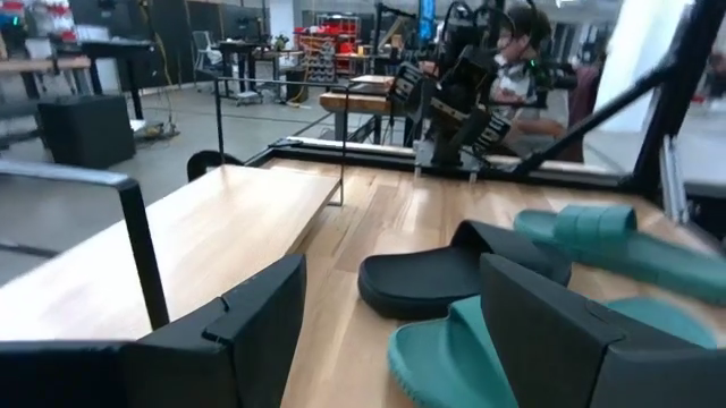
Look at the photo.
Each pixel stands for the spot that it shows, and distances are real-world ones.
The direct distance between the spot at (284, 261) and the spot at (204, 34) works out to 593.5 cm.
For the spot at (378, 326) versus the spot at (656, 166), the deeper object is the spot at (656, 166).
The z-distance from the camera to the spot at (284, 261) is 9.9 cm.
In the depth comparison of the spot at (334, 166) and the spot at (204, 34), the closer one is the spot at (334, 166).
